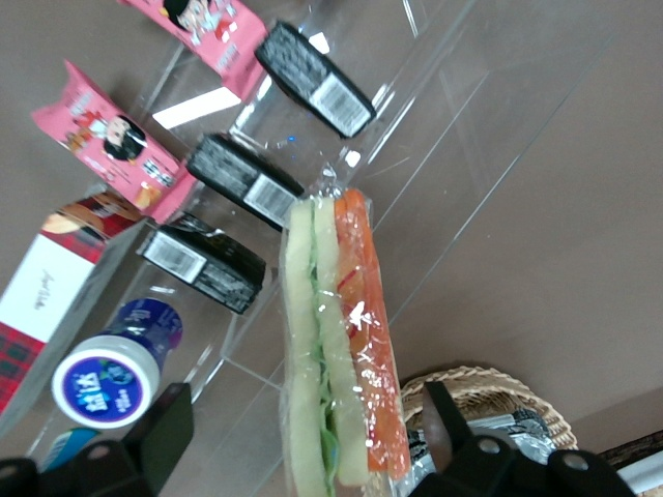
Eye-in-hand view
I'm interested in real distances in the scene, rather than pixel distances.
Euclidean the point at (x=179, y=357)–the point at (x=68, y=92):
10.4 inches
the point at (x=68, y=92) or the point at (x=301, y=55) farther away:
the point at (x=68, y=92)
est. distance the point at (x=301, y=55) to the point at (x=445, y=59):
7.7 inches
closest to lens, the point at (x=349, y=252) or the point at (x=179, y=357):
the point at (x=349, y=252)
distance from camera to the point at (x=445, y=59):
14.1 inches
